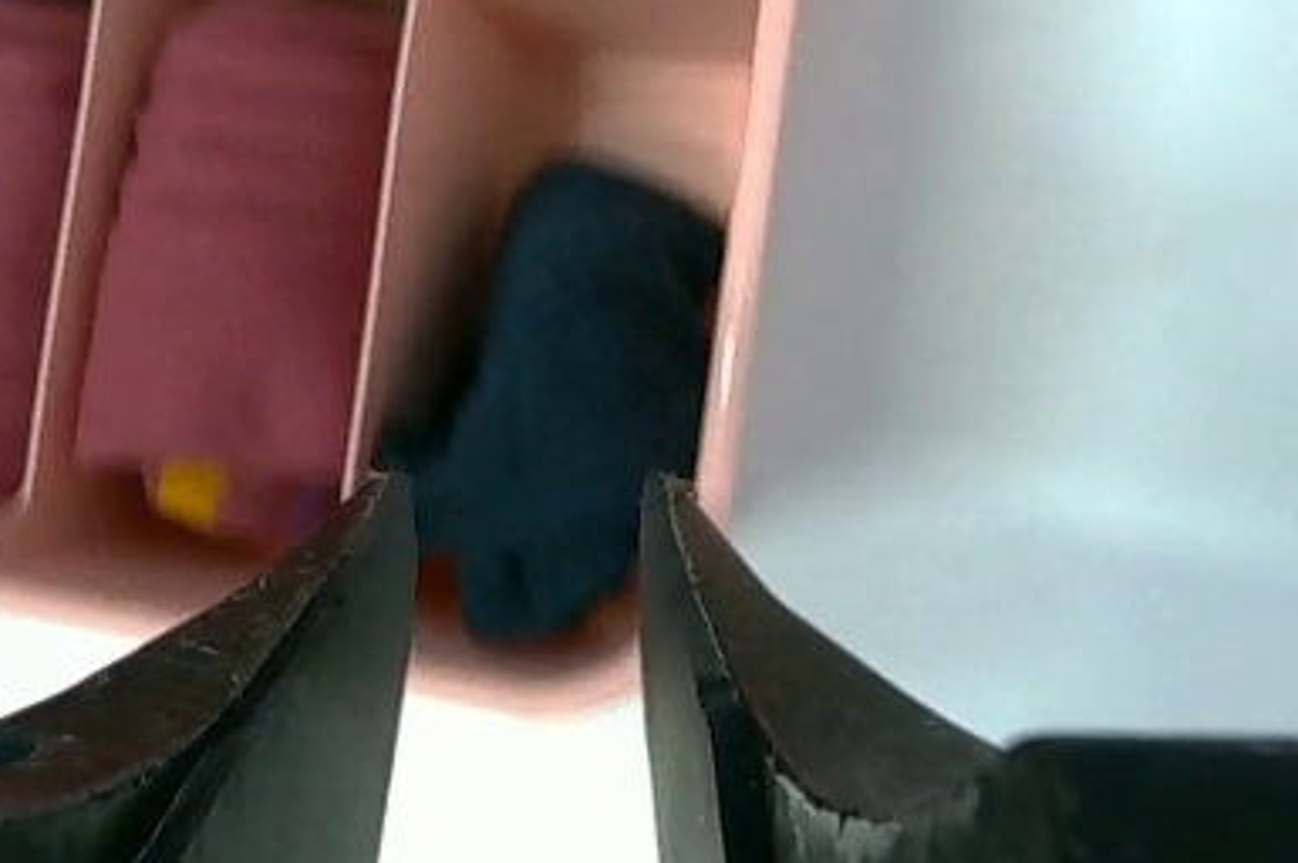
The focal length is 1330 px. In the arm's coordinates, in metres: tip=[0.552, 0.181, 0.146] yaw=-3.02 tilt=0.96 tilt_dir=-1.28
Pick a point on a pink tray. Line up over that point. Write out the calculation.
Pink tray: pixel (780, 55)
Going straight down, the gripper lands at: (633, 494)
Error right in the image ≈ 0.026 m
Error up in the image ≈ 0.063 m
Image right, in the arm's axes = (cos(yaw), sin(yaw)) = (cos(-3.02), sin(-3.02)) = (-0.993, -0.121)
Image up, in the arm's axes = (-sin(yaw), cos(yaw)) = (0.121, -0.993)
Move = error right × image right + error up × image up = 0.026 × (-0.993, -0.121) + 0.063 × (0.121, -0.993) = (-0.018, -0.066) m
Goal = tip + move = (0.552, 0.181) + (-0.018, -0.066) = (0.534, 0.115) m
Distance to move = √((-0.018)² + (-0.066)²) = 0.068 m
Lined up to begin with (within 0.02 m)? 0.068 ≥ 0.02, so no
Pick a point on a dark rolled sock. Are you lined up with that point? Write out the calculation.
Dark rolled sock: pixel (595, 359)
Going straight down, the gripper lands at: (633, 494)
Error right in the image ≈ -0.008 m
Error up in the image ≈ 0.022 m
Image right, in the arm's axes = (cos(yaw), sin(yaw)) = (cos(-3.02), sin(-3.02)) = (-0.993, -0.121)
Image up, in the arm's axes = (-sin(yaw), cos(yaw)) = (0.121, -0.993)
Move = error right × image right + error up × image up = -0.008 × (-0.993, -0.121) + 0.022 × (0.121, -0.993) = (0.011, -0.021) m
Goal = tip + move = (0.552, 0.181) + (0.011, -0.021) = (0.563, 0.160) m
Distance to move = √(0.011² + (-0.021)²) = 0.024 m
Lined up (within 0.02 m)? 0.024 ≥ 0.02, so no
